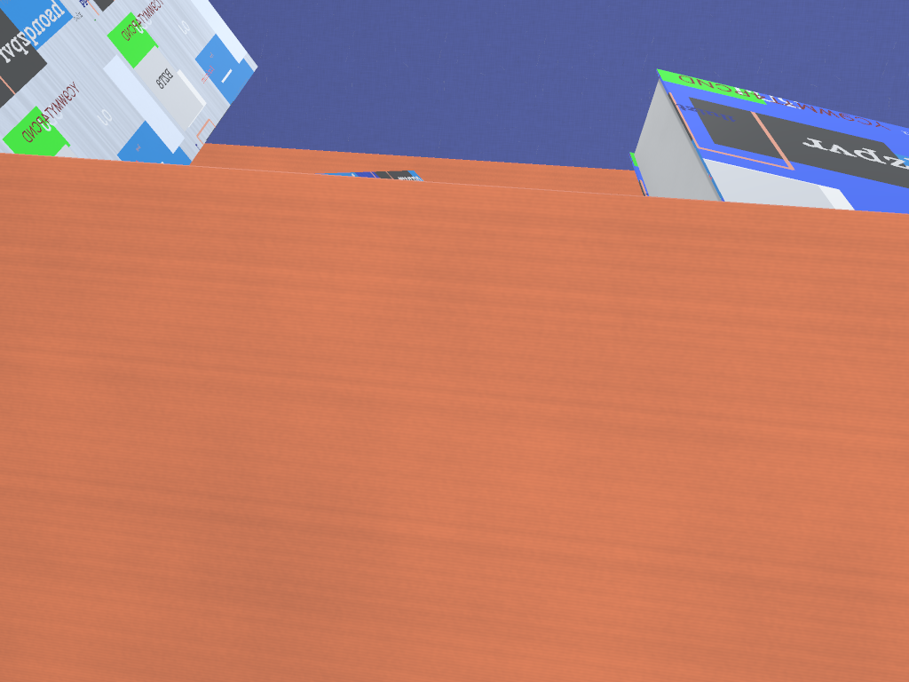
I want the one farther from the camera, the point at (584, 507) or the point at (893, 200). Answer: point at (893, 200)
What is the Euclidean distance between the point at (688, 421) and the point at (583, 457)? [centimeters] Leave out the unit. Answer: 1.6
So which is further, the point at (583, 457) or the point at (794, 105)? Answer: point at (794, 105)
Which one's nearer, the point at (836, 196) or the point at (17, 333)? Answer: point at (17, 333)
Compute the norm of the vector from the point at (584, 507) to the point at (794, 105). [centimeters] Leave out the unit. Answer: 28.9
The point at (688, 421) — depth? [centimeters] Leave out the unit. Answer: 15.8
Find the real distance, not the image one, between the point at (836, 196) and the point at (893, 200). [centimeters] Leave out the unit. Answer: 2.3
